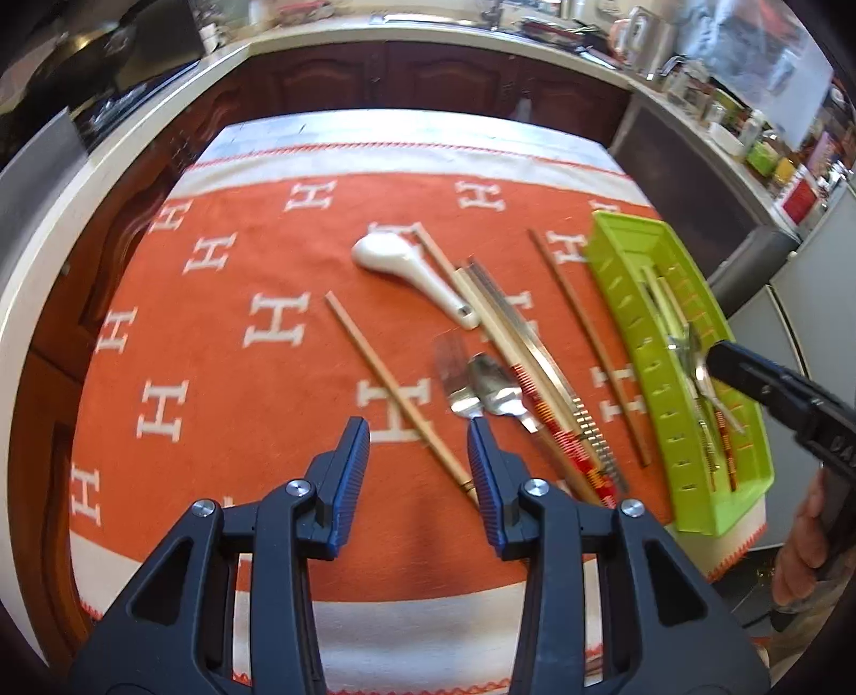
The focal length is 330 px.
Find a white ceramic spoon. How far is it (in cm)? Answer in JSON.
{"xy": [381, 252], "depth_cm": 24.6}
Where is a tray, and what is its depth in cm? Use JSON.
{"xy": [622, 235], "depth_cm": 28.5}
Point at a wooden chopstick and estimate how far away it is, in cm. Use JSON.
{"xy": [539, 242], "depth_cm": 29.0}
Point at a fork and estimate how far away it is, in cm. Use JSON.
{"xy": [450, 355], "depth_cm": 22.6}
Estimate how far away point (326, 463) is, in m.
0.089
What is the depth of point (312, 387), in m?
0.205
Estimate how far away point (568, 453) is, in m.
0.192
